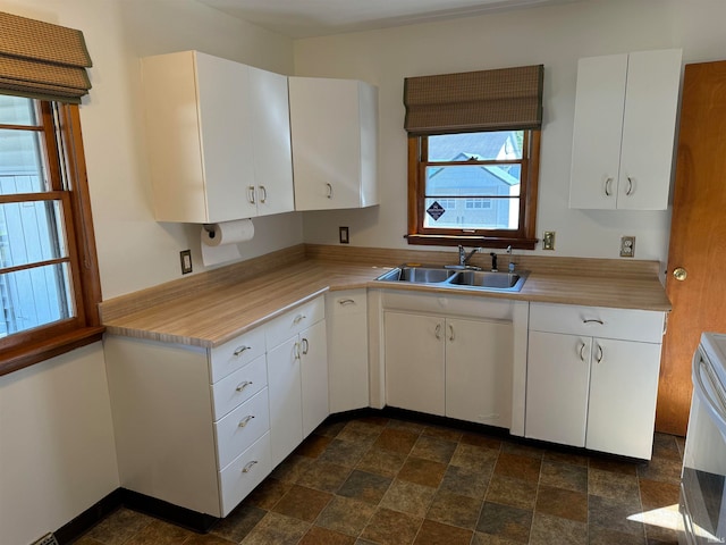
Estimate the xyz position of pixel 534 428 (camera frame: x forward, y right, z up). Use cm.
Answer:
(275, 95, -86)

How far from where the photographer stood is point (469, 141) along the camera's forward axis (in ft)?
10.6

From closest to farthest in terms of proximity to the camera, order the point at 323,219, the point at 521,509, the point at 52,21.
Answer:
1. the point at 52,21
2. the point at 521,509
3. the point at 323,219

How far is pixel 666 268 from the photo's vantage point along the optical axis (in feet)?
9.23

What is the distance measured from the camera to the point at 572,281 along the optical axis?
289cm

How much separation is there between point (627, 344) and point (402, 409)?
4.42 ft

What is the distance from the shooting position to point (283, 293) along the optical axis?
2.75m

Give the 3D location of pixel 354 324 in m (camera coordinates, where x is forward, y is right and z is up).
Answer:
(3.02, -0.05, -0.31)

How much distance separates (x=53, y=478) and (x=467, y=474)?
1910mm

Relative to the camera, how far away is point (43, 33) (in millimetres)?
1876

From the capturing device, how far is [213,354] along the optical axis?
80.0 inches

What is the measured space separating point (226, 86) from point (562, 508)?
2540 mm

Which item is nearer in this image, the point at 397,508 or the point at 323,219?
the point at 397,508

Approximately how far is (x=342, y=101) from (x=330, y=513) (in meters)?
2.29

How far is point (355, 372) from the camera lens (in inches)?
121

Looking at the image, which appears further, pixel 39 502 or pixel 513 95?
pixel 513 95

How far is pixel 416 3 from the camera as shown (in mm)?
2760

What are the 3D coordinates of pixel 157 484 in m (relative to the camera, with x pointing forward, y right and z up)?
(2.27, -0.94, -0.97)

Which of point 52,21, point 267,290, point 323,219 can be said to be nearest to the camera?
point 52,21

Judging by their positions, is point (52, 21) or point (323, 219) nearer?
point (52, 21)

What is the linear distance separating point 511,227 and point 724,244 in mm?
1130

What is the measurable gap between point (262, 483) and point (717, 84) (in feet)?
10.1

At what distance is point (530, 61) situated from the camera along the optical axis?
294 cm
